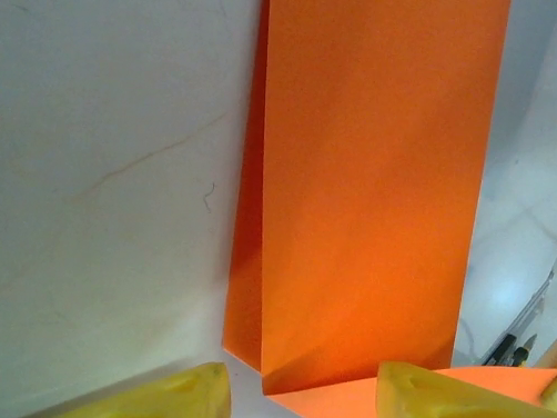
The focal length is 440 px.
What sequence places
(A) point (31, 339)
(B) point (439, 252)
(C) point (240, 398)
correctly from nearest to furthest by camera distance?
(A) point (31, 339)
(C) point (240, 398)
(B) point (439, 252)

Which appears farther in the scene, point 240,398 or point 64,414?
point 240,398

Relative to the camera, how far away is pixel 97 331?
7.6 cm

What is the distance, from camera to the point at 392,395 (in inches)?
3.09

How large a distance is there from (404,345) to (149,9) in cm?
11.8

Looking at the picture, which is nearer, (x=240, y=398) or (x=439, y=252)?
(x=240, y=398)

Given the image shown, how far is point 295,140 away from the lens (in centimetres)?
8.9

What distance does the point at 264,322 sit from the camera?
0.309 ft

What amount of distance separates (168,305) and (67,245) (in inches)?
1.01

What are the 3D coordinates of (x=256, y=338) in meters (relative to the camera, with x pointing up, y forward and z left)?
(-0.029, 0.096, 0.005)

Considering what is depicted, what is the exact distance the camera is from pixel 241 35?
0.247 ft

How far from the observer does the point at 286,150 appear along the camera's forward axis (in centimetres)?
8.8

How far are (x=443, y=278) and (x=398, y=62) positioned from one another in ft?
0.251

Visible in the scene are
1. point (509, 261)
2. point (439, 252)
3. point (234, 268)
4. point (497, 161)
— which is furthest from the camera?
point (509, 261)

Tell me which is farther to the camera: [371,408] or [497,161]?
[497,161]

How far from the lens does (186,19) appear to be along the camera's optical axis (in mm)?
67

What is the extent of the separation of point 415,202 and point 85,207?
0.090m

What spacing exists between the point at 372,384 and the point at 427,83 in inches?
3.36

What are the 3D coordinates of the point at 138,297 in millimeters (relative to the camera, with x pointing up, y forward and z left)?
(-16, 79, 25)

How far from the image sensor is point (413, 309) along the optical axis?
13.6 centimetres

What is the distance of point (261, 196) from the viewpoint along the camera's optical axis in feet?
0.289

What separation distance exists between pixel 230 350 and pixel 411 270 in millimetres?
60

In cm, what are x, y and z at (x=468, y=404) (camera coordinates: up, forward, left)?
(-3.2, 6.9, -3.1)
